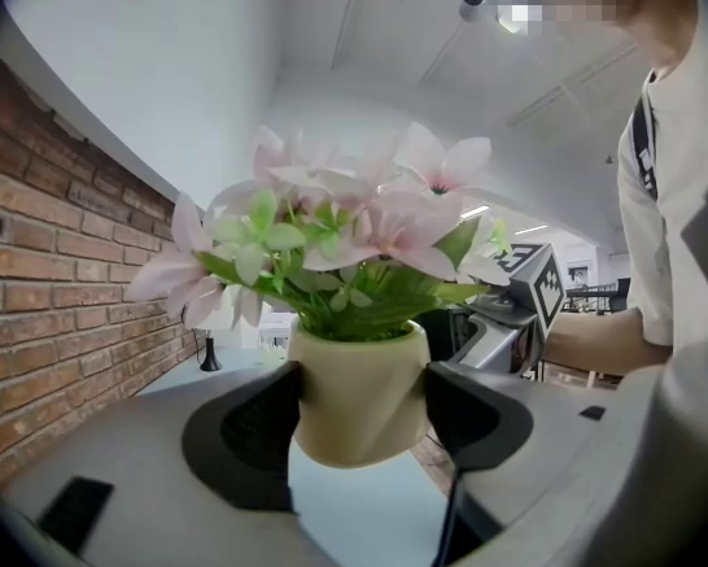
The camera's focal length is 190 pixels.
Input: From where this photo was taken, how far away is the pot at <359, 389>? (in meters)
Output: 0.095
Input: What is the depth value of the spot at pixel <339, 326>? (in meters)
Output: 0.102
Input: I need the depth offset of the spot at pixel <272, 109> relative to the spot at pixel <257, 110>, please. (in meters)
Output: 0.165
